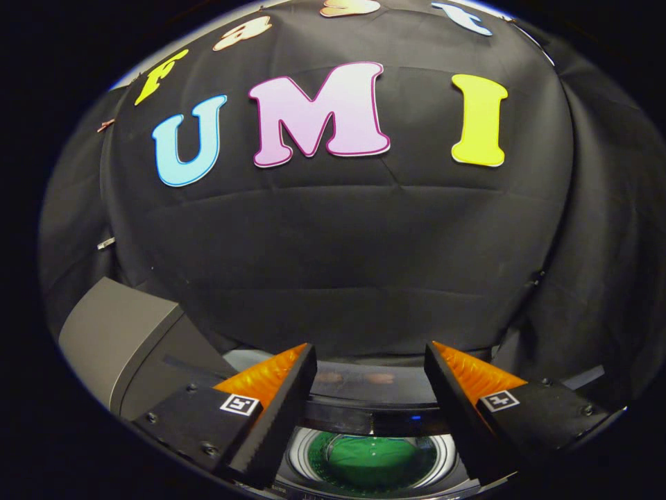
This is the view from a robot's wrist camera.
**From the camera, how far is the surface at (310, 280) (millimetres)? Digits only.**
655

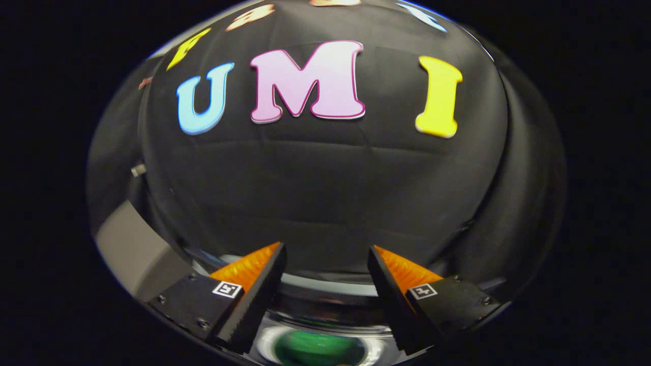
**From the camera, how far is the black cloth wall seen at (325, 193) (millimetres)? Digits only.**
587

